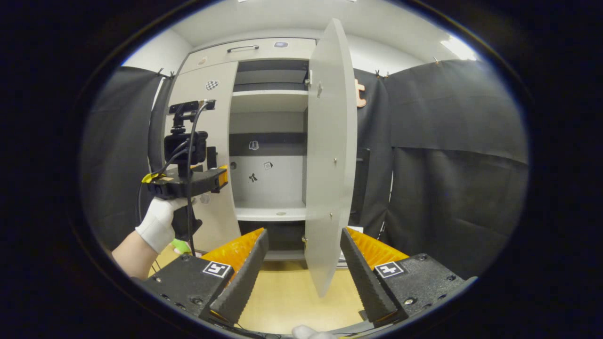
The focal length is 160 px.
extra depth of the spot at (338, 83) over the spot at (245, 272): 115 millimeters
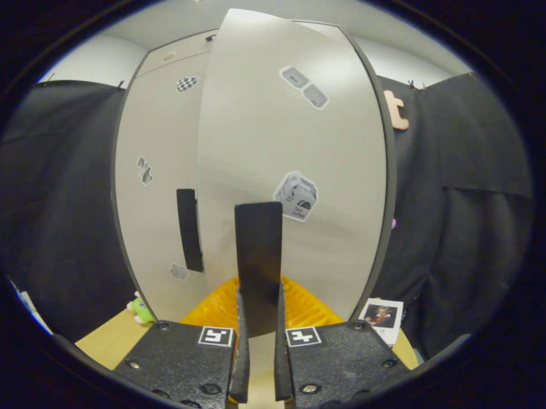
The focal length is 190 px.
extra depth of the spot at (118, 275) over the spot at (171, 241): 402 millimeters
